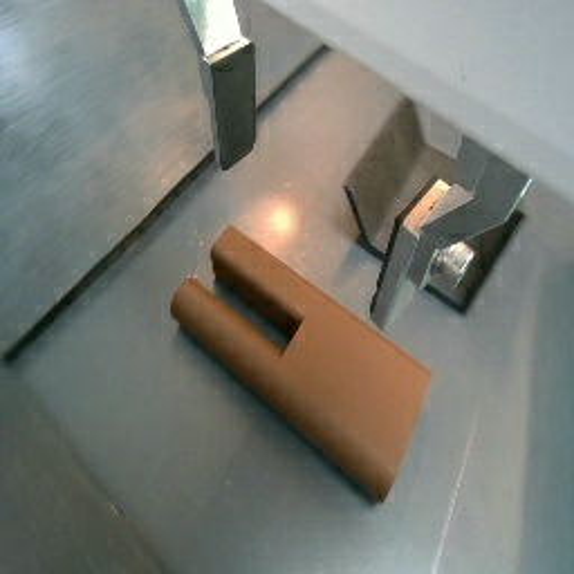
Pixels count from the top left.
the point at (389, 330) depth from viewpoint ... 24 cm
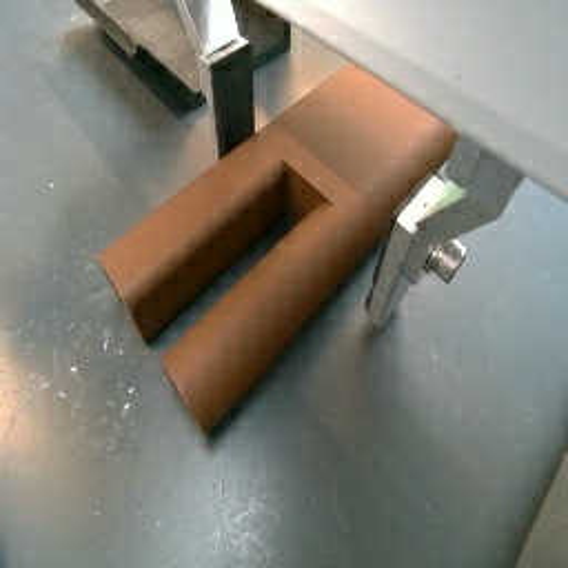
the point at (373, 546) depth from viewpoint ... 10 cm
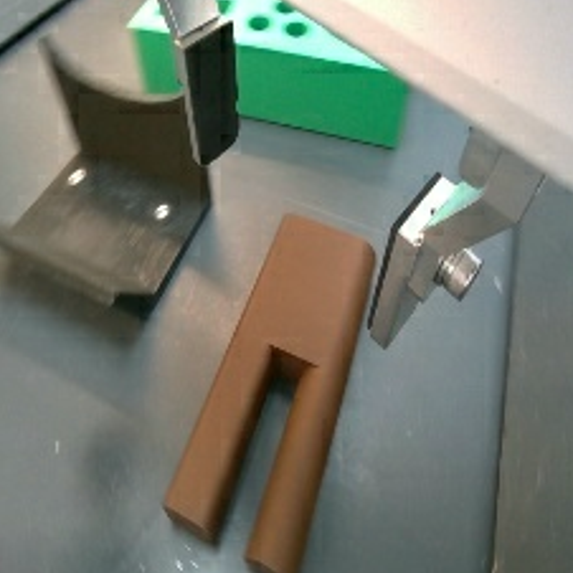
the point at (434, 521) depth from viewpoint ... 19 cm
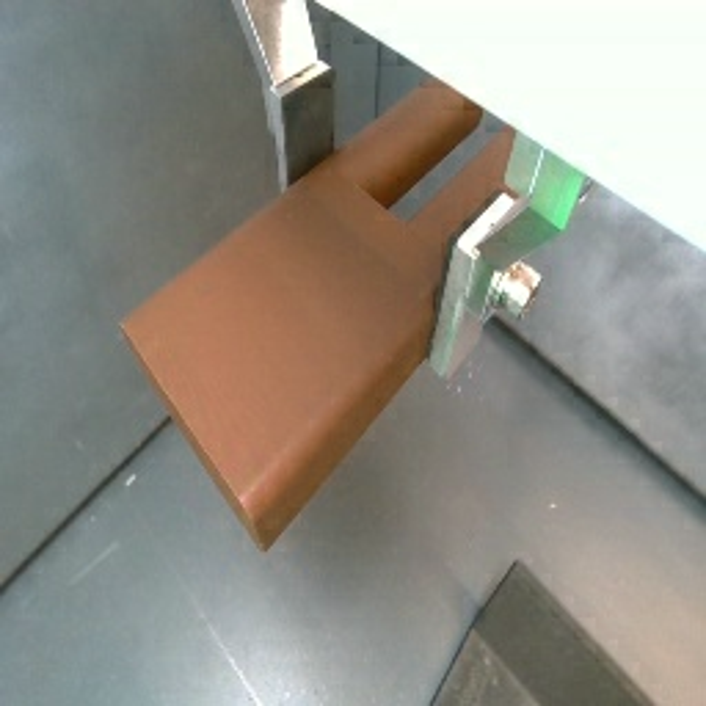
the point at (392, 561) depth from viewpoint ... 26 cm
